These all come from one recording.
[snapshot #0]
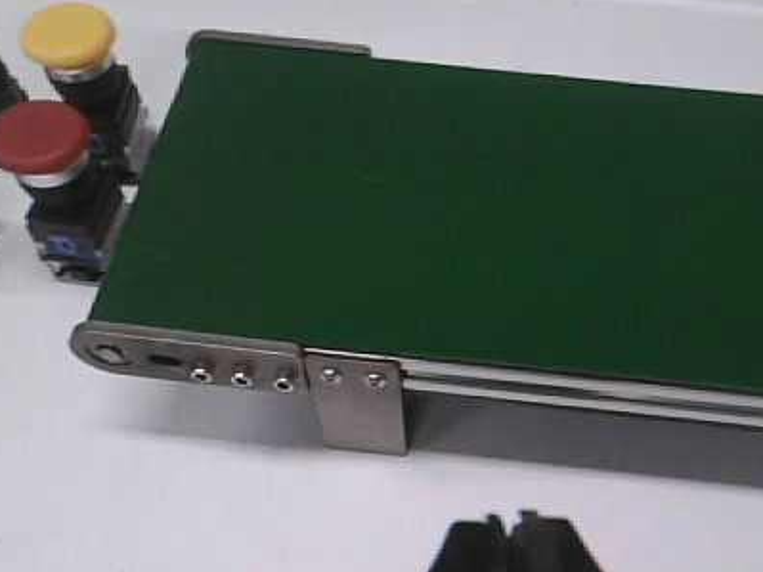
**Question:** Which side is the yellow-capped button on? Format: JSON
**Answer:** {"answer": "left"}

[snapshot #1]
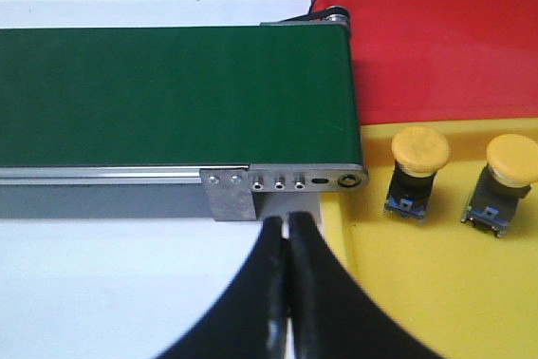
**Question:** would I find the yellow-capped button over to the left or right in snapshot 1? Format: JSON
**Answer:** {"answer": "right"}

